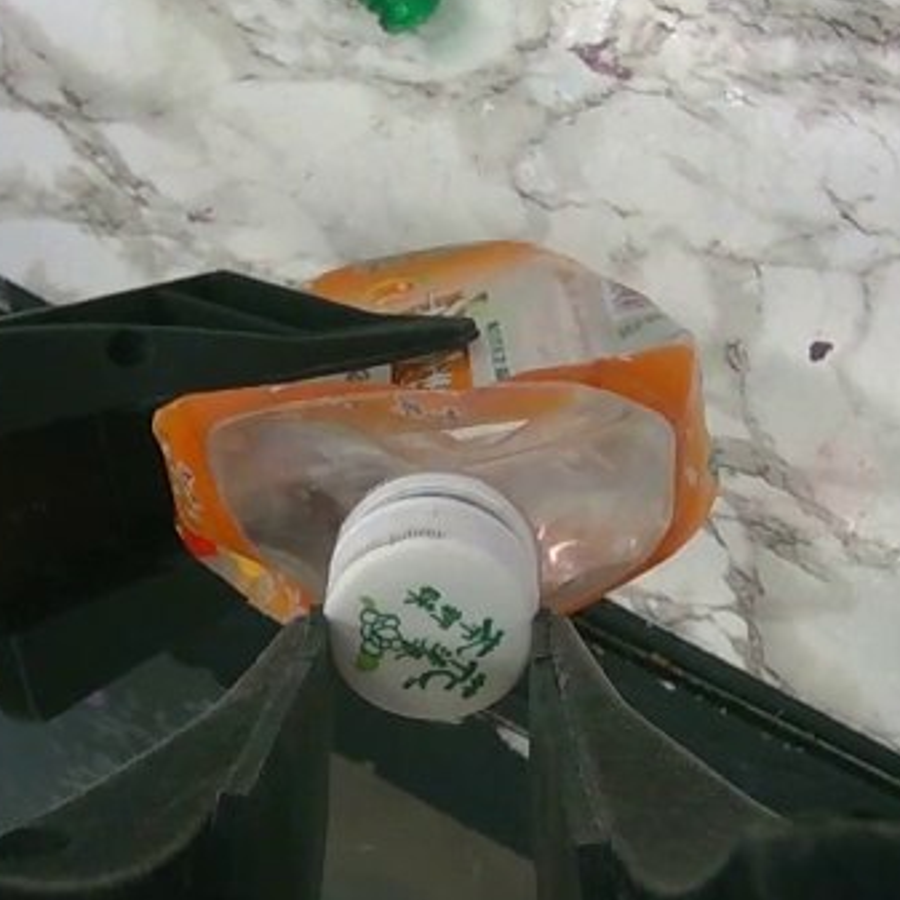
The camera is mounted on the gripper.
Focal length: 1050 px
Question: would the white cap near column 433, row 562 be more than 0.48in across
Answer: Yes.

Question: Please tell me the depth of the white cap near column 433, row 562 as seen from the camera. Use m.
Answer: 0.139m.

